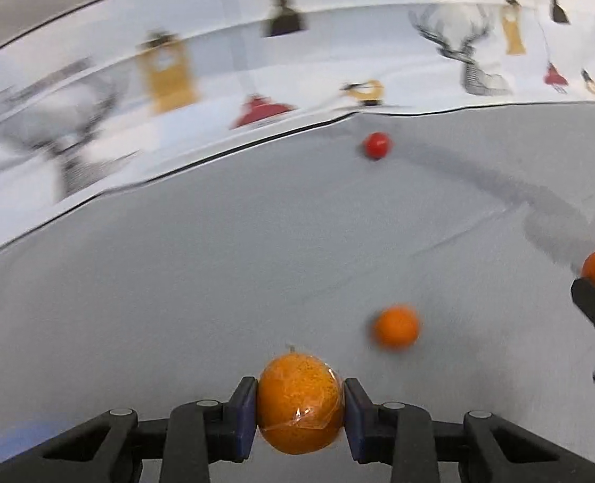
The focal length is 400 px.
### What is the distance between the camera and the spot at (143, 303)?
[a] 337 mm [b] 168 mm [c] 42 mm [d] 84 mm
[a]

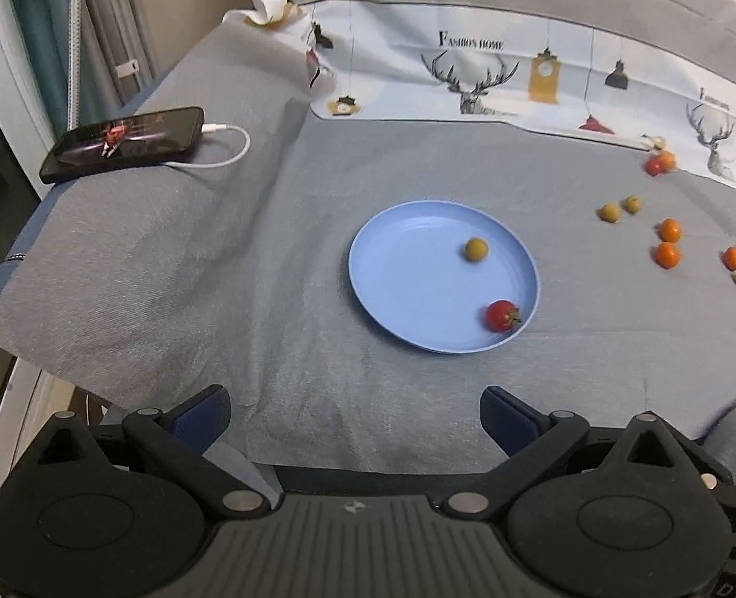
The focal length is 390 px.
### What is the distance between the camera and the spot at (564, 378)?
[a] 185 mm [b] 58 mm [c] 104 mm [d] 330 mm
[d]

